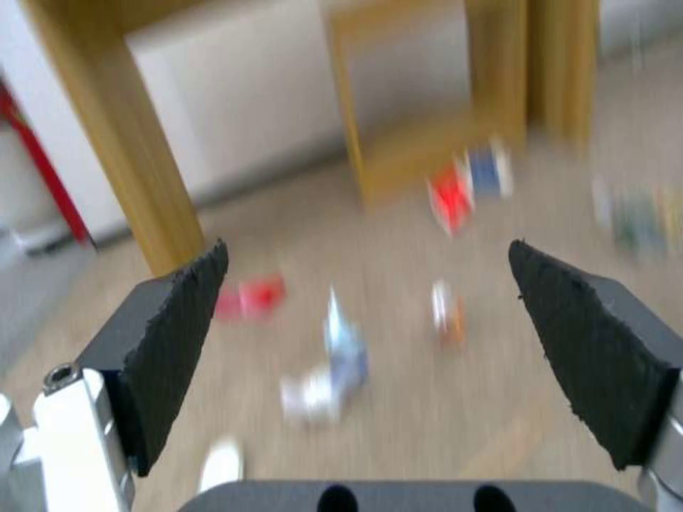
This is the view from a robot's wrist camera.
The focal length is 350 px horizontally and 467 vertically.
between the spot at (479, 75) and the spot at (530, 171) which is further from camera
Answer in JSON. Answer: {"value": "spot at (479, 75)"}
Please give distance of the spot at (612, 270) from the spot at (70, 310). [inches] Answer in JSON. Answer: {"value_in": 65.9}
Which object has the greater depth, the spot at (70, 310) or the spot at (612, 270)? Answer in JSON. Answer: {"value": "spot at (70, 310)"}
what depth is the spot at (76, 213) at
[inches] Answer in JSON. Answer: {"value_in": 64.1}
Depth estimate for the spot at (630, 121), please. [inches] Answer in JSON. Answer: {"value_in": 42.3}
